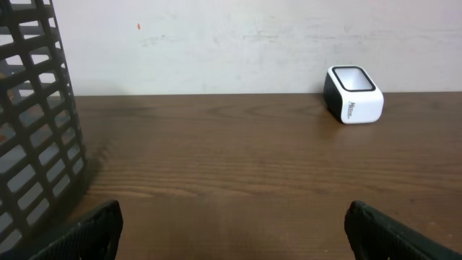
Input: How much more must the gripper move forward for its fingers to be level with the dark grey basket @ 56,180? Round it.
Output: 6 in from the fingertips.
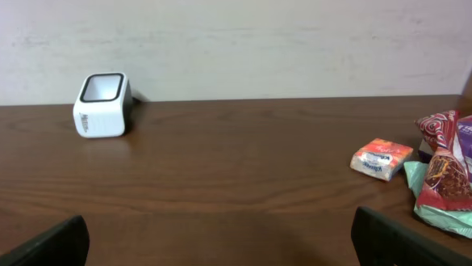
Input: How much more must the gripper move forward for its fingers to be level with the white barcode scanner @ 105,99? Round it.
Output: 15 in from the fingertips.
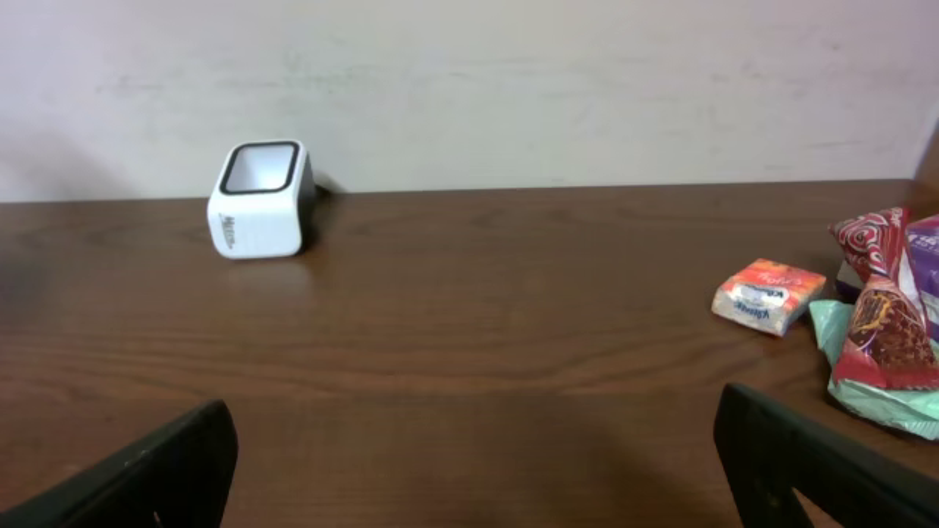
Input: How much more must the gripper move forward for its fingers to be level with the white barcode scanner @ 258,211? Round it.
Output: 14 in from the fingertips.
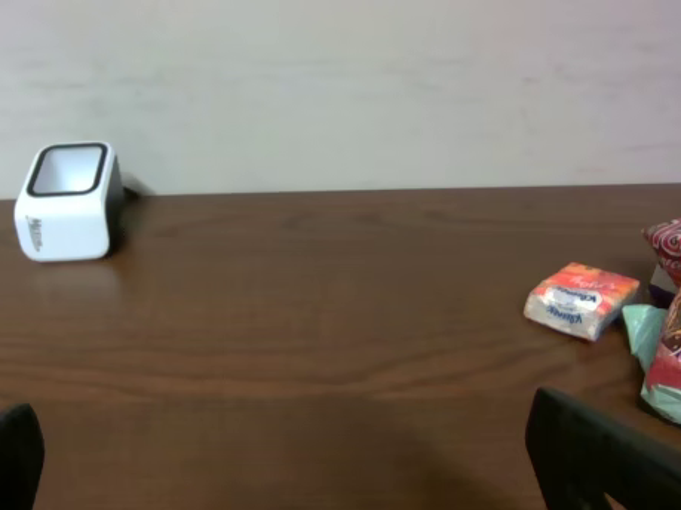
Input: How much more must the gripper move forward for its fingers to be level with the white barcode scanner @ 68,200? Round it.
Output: 14 in from the fingertips.
